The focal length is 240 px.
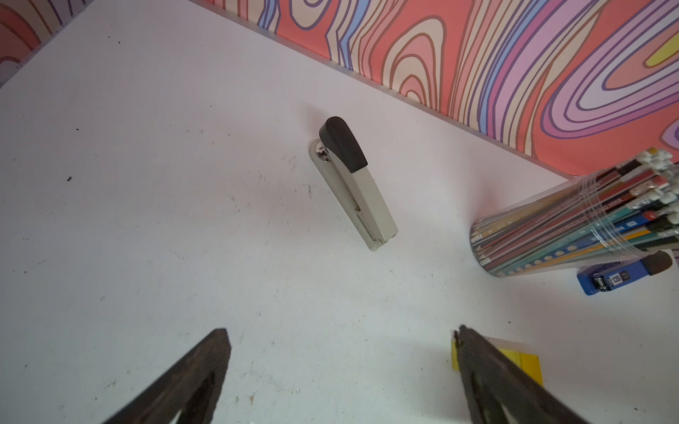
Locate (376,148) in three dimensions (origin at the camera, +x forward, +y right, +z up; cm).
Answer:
(34.4, 5.1, 8.1)

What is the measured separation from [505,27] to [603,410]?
1.632ft

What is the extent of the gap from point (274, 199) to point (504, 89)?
405 mm

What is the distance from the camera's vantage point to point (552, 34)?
322mm

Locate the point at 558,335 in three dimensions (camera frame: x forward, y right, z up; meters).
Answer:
(0.333, 0.305, -0.168)

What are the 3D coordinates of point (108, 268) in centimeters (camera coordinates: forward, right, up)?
(20.2, -19.9, -4.8)

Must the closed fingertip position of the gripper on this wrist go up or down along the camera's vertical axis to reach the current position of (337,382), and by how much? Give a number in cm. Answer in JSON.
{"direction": "down", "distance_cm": 10.6}

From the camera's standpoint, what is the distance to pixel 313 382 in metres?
0.221

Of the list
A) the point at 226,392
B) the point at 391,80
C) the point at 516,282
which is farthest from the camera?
the point at 391,80

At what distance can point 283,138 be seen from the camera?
30.0 centimetres

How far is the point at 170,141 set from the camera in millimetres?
255

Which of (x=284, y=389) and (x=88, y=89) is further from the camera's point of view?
(x=88, y=89)

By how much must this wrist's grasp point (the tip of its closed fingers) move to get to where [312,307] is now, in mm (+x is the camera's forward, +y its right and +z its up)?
(148, -30, -45)

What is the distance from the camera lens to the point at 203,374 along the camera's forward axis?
8.0cm

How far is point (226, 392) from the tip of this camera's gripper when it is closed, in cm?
17.0

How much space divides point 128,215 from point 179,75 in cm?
16.9

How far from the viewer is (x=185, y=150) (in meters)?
0.256

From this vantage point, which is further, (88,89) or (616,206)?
(88,89)

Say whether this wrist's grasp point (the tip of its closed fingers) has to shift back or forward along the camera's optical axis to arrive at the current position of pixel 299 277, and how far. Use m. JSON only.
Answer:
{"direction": "forward", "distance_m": 0.154}

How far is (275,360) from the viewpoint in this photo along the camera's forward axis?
0.217m

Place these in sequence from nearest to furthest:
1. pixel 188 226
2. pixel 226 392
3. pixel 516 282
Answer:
pixel 226 392
pixel 188 226
pixel 516 282

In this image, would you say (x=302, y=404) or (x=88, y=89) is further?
(x=88, y=89)

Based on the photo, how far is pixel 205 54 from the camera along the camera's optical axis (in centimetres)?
30.7

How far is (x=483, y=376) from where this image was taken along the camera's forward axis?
0.078 metres

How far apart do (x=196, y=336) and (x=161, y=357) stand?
0.026 metres

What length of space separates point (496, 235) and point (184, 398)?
34.0 centimetres

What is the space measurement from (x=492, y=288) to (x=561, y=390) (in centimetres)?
14.1
